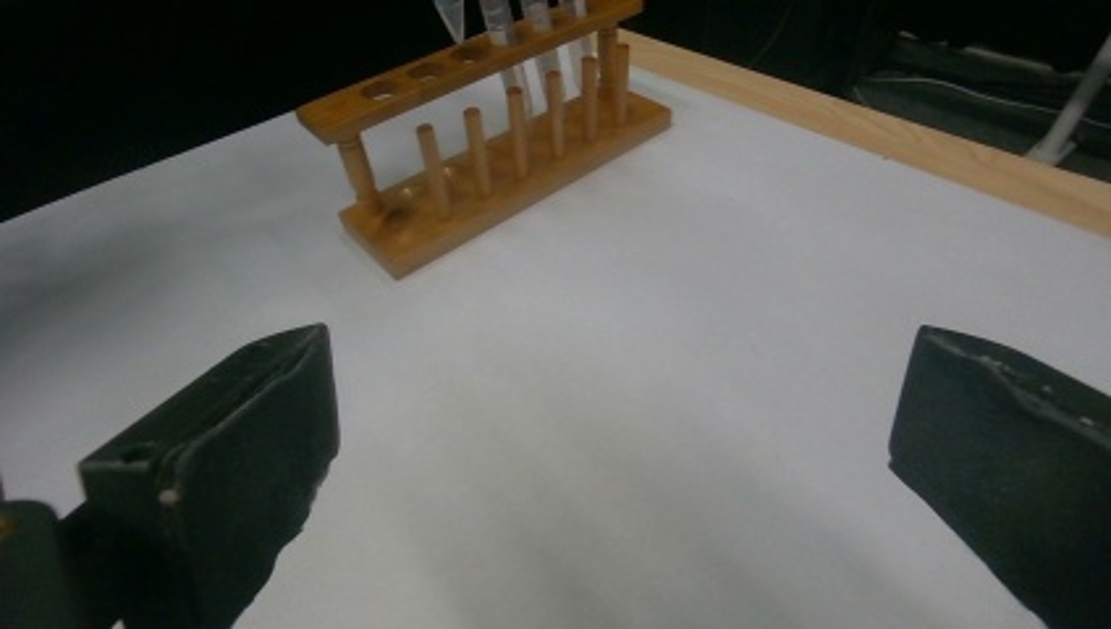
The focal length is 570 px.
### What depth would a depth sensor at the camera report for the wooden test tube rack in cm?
about 34.2cm

